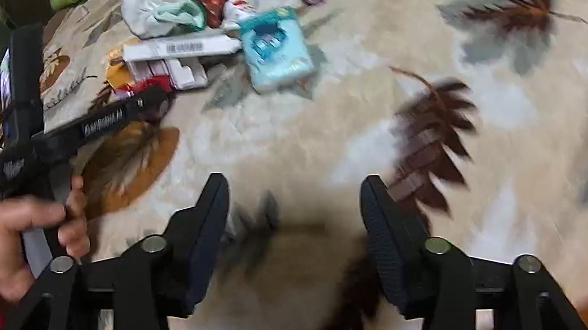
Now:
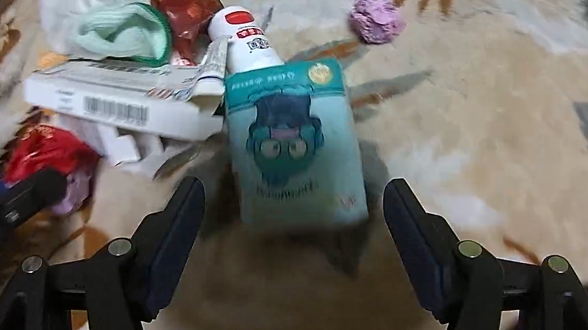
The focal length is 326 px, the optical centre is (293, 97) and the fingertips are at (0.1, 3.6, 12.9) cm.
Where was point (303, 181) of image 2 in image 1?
[280, 55]
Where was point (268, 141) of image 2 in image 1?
[261, 41]
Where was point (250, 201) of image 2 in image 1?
[256, 69]
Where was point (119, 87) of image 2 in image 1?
[184, 37]
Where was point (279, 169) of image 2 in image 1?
[268, 52]
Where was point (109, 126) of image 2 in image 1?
[180, 60]
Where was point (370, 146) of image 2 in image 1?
[313, 45]
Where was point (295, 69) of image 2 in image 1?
[270, 12]
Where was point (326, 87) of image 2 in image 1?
[285, 17]
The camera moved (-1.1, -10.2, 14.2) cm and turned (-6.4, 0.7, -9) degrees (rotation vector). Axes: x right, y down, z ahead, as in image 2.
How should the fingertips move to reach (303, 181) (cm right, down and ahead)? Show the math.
Same point in image 1: (280, 55)
Lens distortion: small
Without the rotation = (280, 55) rotated by (6.4, -0.7, 9) degrees = (285, 16)
Shift in y = 16 - 181 = -165 px
Pixels from centre = 16 - 97 = -81 px
Depth = (focal length × move down - pixels from centre × move ahead) / shift = (326 × (-10.2) - (-81) × 14.2) / (-165) = (-3325.2 - (-1150.2)) / (-165) = -2175 / (-165) = 13.2 cm
Right of the camera = (x - centre x) × depth / focal length = (303 - 293) × 13.2 / 326 = 0.4 cm
Down from the camera = (y - centre y) × depth / focal length = (181 - 97) × 13.2 / 326 = 3.4 cm
From the fingertips = (right, down, depth) - fingertips = (0.4, 3.4, 13.2) - (0.1, 3.6, 12.9) = (0.3, -0.2, 0.3) cm
Would closing now pinch that exact spot? yes
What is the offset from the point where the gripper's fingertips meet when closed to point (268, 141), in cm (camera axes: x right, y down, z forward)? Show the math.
Same point in image 1: (261, 41)
Lens distortion: small
Without the rotation = (261, 41) rotated by (6.4, -0.7, 9) degrees = (268, -2)
Shift in y = -2 - 141 = -143 px
Pixels from centre = -2 - 97 = -99 px
Depth = (focal length × move down - pixels from centre × move ahead) / shift = (326 × (-10.2) - (-99) × 14.2) / (-143) = (-3325.2 - (-1405.8)) / (-143) = -1919.4 / (-143) = 13.4 cm
Right of the camera = (x - centre x) × depth / focal length = (268 - 293) × 13.4 / 326 = -1.0 cm
Down from the camera = (y - centre y) × depth / focal length = (141 - 97) × 13.4 / 326 = 1.8 cm
From the fingertips = (right, down, depth) - fingertips = (-1.0, 1.8, 13.4) - (0.1, 3.6, 12.9) = (-1.1, -1.8, 0.5) cm
Would closing now pinch that exact spot? maybe
